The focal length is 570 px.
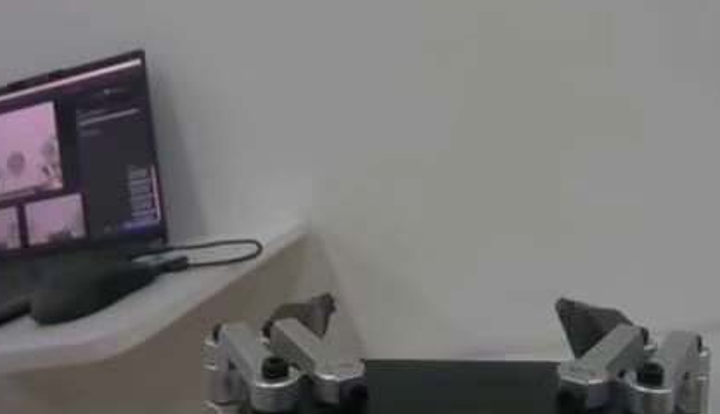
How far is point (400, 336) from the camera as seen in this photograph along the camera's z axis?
0.737 metres

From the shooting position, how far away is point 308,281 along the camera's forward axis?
2.509ft

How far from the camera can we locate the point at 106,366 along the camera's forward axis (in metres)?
0.889

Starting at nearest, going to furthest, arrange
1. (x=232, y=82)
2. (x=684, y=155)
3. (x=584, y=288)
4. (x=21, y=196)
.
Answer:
1. (x=684, y=155)
2. (x=584, y=288)
3. (x=232, y=82)
4. (x=21, y=196)

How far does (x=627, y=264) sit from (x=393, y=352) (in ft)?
1.016

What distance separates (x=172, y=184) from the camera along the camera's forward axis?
0.808m

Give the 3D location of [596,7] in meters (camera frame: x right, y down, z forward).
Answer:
(0.259, -0.218, 0.586)

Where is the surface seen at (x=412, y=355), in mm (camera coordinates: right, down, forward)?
(69, 189, 737)

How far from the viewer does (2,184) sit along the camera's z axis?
868 mm

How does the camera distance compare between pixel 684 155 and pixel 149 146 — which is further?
pixel 149 146

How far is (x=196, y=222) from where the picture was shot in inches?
31.71

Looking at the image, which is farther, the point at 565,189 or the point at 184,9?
the point at 184,9

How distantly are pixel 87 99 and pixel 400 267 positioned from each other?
0.482 meters

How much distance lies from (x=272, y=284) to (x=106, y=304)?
0.902 ft

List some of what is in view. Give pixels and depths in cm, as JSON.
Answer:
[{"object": "laptop", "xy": [51, 177], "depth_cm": 83.6}]

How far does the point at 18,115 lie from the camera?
2.793 ft

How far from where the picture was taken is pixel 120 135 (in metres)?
0.793

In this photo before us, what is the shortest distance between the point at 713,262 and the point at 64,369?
2.971ft
